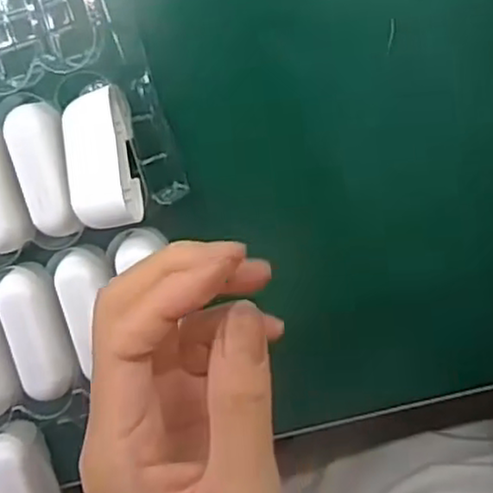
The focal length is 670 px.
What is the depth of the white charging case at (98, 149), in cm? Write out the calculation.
Edges: (90, 91), (113, 229)
True size ≈ 6.3 cm
Size in pixels = √((113 − 90)² + (229 − 91)²) = 140 px
Distance = focal length × true size / size in pixels = 670 × 6.3 / 140 = 30.1 cm
